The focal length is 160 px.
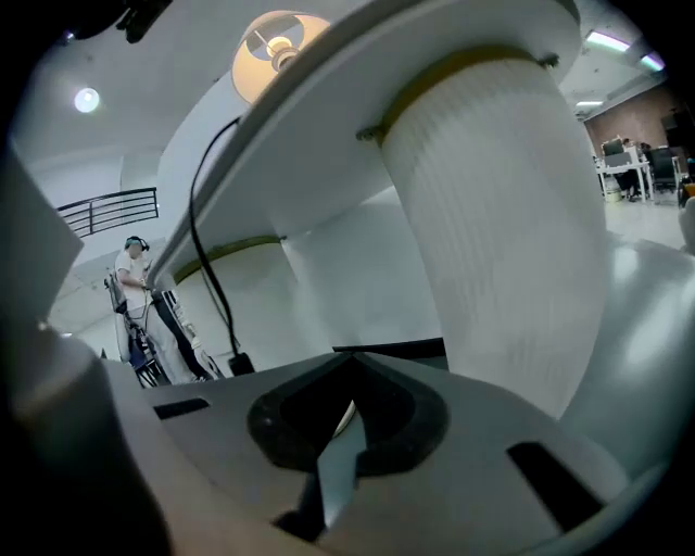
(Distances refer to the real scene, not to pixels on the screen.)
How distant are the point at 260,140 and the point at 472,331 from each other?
11.92 inches

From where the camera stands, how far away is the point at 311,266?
0.787 m

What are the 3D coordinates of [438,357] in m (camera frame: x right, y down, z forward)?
(0.386, 0.381, 0.643)

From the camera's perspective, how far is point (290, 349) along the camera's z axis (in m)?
0.441

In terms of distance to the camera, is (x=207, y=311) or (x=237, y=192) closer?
(x=237, y=192)

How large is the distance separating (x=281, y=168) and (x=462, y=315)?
0.288 m

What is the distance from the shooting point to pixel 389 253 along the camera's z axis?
0.621m

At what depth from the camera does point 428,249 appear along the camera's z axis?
0.191 meters

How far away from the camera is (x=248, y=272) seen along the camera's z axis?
38.9cm

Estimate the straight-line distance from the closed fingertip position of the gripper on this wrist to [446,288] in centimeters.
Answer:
14.7

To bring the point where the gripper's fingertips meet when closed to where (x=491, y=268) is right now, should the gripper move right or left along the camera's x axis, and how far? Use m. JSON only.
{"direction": "right", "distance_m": 0.131}

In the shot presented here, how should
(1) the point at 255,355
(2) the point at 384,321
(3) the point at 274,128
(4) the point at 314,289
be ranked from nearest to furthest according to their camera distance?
(3) the point at 274,128
(1) the point at 255,355
(2) the point at 384,321
(4) the point at 314,289

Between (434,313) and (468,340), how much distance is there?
1.601ft

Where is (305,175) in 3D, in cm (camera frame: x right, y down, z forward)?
(-7.2, -15.1, 22.7)

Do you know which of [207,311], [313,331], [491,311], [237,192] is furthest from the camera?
[313,331]

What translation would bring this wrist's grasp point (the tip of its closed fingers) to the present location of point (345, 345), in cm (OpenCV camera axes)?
(-2.9, 34.9, 75.7)

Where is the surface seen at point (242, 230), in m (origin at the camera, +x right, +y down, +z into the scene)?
(-0.249, -0.097, 0.327)

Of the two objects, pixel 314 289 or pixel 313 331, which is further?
pixel 314 289

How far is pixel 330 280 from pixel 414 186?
2.108 ft

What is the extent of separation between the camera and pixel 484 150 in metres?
0.087

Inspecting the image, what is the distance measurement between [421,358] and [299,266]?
0.750 m

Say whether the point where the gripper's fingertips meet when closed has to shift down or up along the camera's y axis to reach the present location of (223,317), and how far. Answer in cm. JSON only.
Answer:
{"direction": "down", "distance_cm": 5.9}

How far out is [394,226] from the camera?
582mm

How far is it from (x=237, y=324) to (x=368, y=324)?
556mm

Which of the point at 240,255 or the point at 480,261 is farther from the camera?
the point at 240,255

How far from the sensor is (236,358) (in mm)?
154

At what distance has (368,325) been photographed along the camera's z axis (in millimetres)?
759
